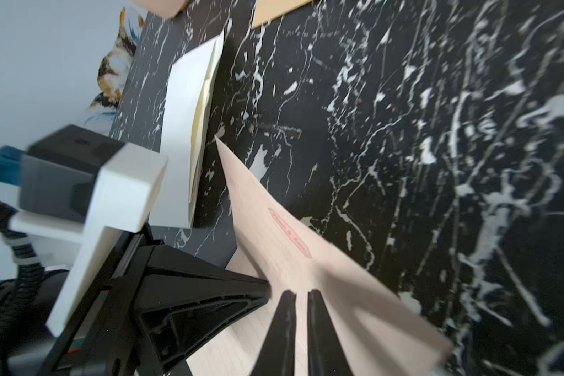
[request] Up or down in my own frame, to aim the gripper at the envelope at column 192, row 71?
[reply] You'd move up.
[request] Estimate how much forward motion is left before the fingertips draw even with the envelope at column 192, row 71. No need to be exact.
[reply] About 26 centimeters along the axis.
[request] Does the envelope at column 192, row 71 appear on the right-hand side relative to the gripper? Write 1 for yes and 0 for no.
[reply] 0
